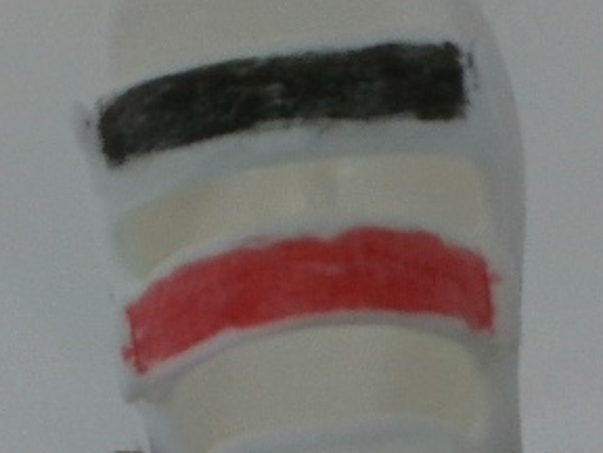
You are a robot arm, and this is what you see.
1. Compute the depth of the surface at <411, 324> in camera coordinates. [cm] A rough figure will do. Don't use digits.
Ten centimetres
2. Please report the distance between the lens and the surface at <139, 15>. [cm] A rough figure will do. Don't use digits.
Eleven centimetres
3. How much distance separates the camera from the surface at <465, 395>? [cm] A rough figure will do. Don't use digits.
Eleven centimetres
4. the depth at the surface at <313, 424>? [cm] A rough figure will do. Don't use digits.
Ten centimetres
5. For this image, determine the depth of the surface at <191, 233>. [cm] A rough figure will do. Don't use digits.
Ten centimetres
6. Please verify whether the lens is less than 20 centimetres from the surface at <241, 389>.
Yes
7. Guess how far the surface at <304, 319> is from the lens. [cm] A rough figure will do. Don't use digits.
Ten centimetres
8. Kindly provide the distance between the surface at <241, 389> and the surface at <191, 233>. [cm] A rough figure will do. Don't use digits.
Two centimetres
